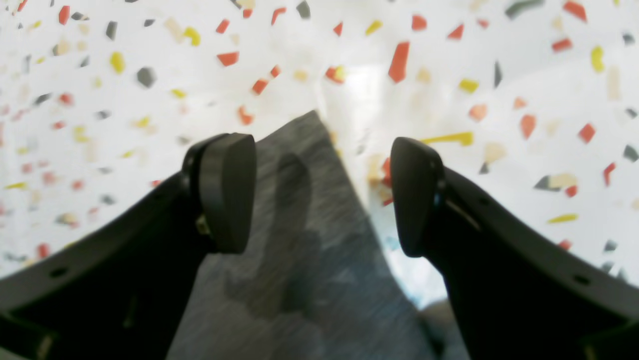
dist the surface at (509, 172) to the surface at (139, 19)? 0.241 m
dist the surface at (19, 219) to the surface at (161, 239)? 0.237 m
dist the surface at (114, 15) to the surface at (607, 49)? 0.285 m
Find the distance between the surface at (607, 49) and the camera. 0.130 m
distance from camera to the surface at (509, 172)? 0.144 m
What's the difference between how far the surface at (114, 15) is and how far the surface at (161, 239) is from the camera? 0.110 m
